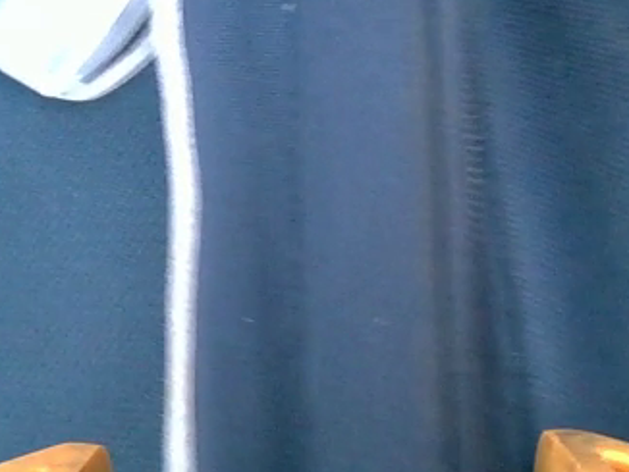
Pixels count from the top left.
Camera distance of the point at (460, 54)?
It's 11.3 cm away.
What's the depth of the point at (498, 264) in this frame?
11.0 cm or so.
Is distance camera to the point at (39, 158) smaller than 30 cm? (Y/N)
Y
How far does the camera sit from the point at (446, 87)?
Estimated at 11.1 cm.
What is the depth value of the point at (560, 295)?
Roughly 11.0 cm from the viewpoint.
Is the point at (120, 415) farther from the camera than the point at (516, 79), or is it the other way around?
That's the point at (120, 415).
